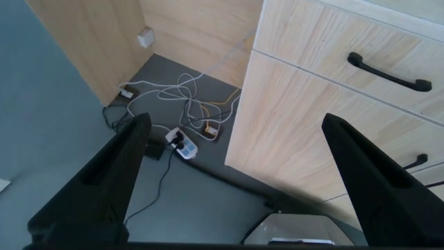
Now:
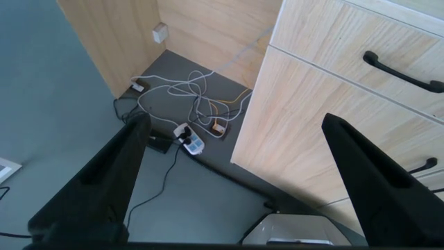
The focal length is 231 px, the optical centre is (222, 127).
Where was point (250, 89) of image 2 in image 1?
[240, 90]
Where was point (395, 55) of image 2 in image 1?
[379, 56]
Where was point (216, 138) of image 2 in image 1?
[209, 141]
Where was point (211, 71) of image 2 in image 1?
[200, 74]
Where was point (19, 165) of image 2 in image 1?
[8, 182]
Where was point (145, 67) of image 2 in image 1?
[133, 73]
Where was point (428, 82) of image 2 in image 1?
[413, 82]
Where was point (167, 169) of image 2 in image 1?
[161, 175]
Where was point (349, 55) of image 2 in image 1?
[333, 57]
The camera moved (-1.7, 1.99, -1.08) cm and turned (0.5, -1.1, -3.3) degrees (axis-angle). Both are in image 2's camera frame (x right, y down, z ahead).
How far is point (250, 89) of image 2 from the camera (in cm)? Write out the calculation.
Same point in image 1: (240, 90)
Lens distortion: small
Corrected for the turn = (240, 90) rotated by (-0.5, 1.1, 3.3) degrees = (246, 93)
Shift in x = 246 - 250 = -4 px, too small to triangulate
Estimated depth ≈ 126.2 cm
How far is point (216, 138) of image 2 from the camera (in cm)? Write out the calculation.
Same point in image 1: (209, 141)
Lens distortion: small
Corrected for the turn = (209, 141) rotated by (-0.5, 1.1, 3.3) degrees = (213, 142)
Shift in y = 142 - 138 = 4 px, too small to triangulate
Estimated depth ≈ 114.1 cm
